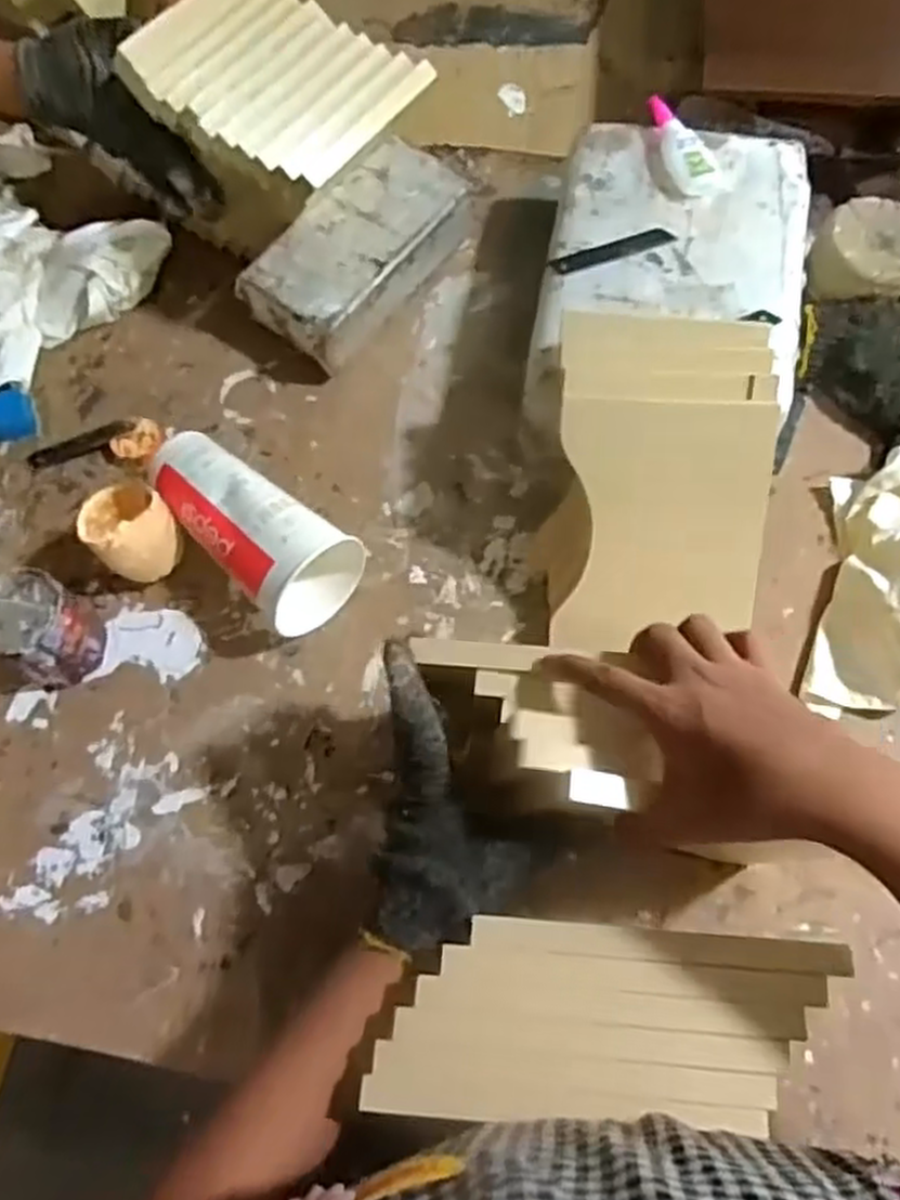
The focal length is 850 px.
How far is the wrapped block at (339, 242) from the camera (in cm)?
73.0
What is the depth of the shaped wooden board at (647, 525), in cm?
58.4
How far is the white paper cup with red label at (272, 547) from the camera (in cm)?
63.3
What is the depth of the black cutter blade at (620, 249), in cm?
65.6
